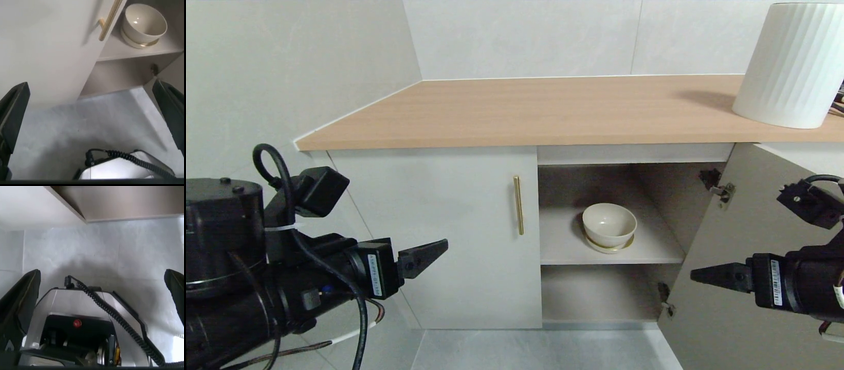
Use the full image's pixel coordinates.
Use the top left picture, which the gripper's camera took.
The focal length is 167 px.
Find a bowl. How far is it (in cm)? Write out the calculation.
Pixel: (144, 22)
Edges: (123, 19), (166, 30)
Span in the image = sqrt((166 - 123)^2 + (30 - 19)^2) = 44 px
Physical span: about 15.1 cm
Depth = focal length * physical span / span in the image = 167 * 15.1 / 44 = 57.3 cm
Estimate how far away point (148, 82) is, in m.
0.831
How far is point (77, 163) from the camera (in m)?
0.776
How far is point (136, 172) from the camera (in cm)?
57.2
